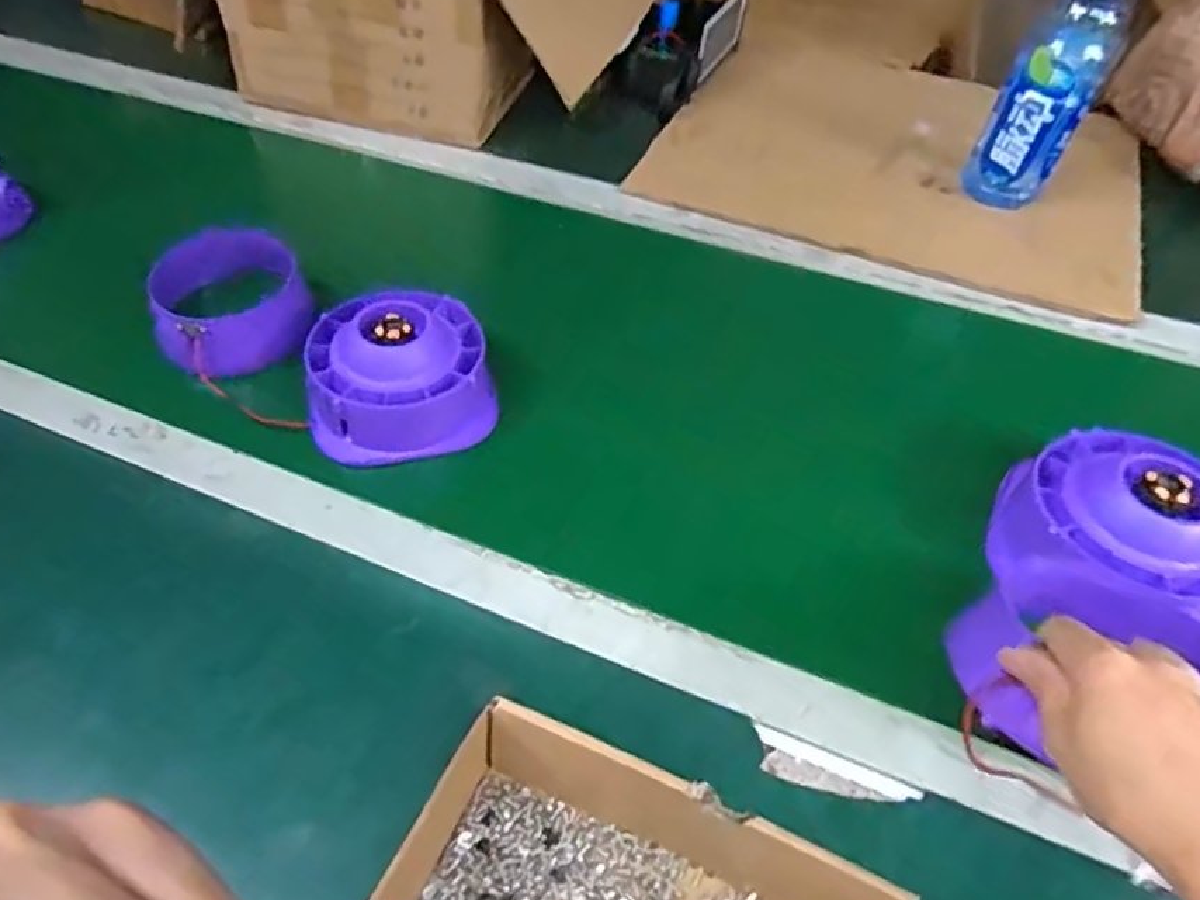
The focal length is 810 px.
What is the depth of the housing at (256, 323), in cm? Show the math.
Edges: (147, 302), (314, 302)
True size ≈ 13.2 cm
Apparent size = 314 − 147 = 167 px
Distance = focal length × true size ÷ apparent size = 810 × 13.2 ÷ 167 = 64.0 cm
